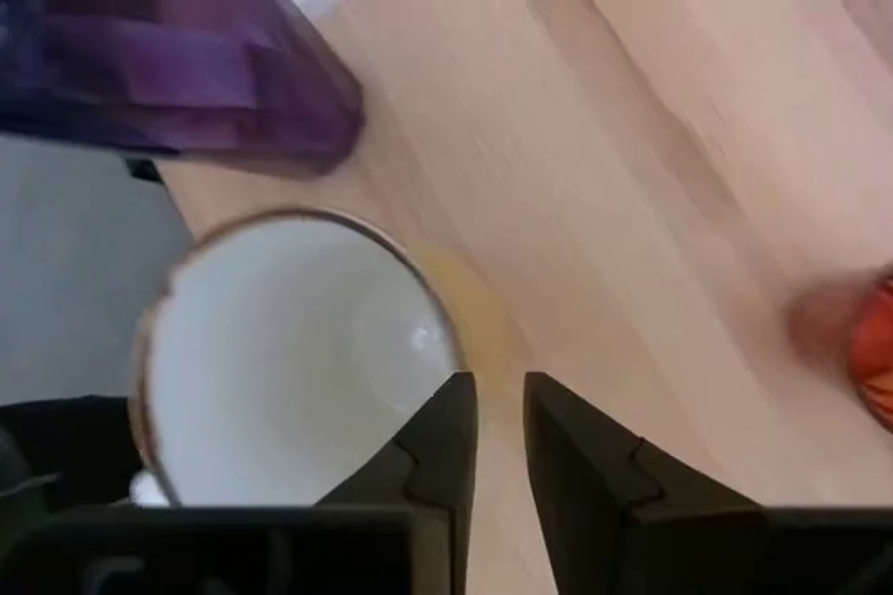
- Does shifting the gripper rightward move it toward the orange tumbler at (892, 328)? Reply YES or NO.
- YES.
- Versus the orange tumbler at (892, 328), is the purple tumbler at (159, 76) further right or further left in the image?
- Left.
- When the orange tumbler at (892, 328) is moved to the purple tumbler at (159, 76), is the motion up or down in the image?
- Up.
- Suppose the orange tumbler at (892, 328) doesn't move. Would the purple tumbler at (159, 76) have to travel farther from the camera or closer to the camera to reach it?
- Farther.
